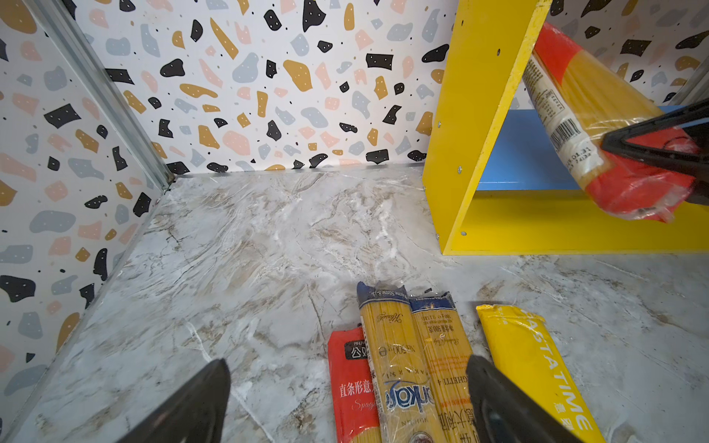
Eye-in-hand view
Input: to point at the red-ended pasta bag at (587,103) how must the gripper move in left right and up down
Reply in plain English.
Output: The planar move that aligns the end effector with the red-ended pasta bag at (587,103) is 242 millimetres to the right and 86 millimetres up.
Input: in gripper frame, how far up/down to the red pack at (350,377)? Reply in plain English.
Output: The TCP, moving up or down in gripper coordinates to center on the red pack at (350,377), needs to go 176 millimetres down.
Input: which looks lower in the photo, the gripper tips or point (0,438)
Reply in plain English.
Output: Point (0,438) is lower in the photo.
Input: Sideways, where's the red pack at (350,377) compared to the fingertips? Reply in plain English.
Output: Seen from the wrist camera, the red pack at (350,377) is offset from the fingertips by 4 millimetres to the right.
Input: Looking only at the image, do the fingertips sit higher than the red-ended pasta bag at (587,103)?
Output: No.
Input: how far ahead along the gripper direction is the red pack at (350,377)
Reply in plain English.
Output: The fingertips would come level with the red pack at (350,377) after a forward move of 124 millimetres.
